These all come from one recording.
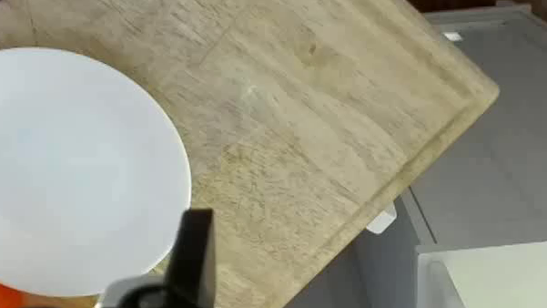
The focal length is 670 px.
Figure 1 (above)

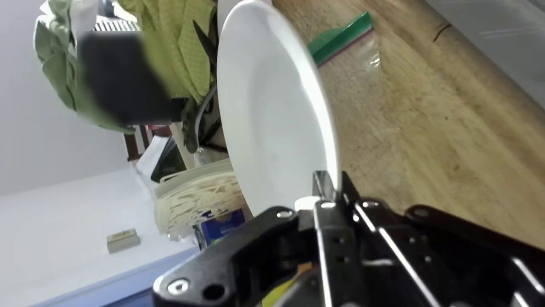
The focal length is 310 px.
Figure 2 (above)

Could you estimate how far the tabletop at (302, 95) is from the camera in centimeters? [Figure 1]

~41.0 cm

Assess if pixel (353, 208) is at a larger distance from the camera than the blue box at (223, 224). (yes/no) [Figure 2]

No

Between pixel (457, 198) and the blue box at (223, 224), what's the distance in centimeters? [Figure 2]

~45.7 cm

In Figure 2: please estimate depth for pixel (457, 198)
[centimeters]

~22.3 cm

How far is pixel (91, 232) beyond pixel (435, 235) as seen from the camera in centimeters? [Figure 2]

~241.0 cm

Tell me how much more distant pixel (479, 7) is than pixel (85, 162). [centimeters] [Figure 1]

~92.8 cm

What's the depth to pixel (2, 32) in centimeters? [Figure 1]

~38.8 cm

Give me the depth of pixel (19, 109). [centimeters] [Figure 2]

~232.7 cm

